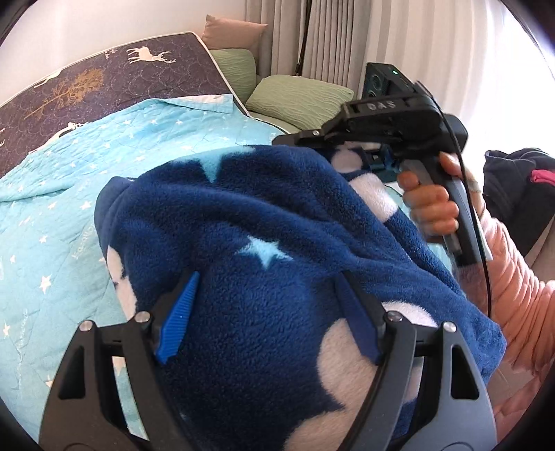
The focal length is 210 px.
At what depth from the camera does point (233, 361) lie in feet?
0.256

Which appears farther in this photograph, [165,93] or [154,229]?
[165,93]

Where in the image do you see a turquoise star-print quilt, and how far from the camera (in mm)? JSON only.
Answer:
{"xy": [104, 156], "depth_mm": 483}

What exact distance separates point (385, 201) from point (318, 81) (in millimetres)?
958

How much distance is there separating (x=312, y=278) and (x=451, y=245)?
12.2cm

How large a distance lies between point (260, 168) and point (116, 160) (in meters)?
0.595

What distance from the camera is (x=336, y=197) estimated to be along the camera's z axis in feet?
0.433

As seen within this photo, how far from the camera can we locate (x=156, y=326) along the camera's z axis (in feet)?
0.212

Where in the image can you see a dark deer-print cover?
(87,80)

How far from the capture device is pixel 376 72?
152mm

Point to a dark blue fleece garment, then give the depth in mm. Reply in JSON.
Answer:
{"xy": [264, 222], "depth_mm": 120}

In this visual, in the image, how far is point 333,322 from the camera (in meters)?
0.089

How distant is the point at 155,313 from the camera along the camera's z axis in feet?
0.237

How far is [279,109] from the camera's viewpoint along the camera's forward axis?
2.919 feet

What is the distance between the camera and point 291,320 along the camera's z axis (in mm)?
89

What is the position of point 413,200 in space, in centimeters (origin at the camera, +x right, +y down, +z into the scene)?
(11.9, -1.8, 14.6)

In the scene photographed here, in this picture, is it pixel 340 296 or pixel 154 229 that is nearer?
pixel 340 296

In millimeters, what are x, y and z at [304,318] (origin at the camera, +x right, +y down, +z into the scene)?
(16, 44, 90)

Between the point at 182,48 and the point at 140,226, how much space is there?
1130mm
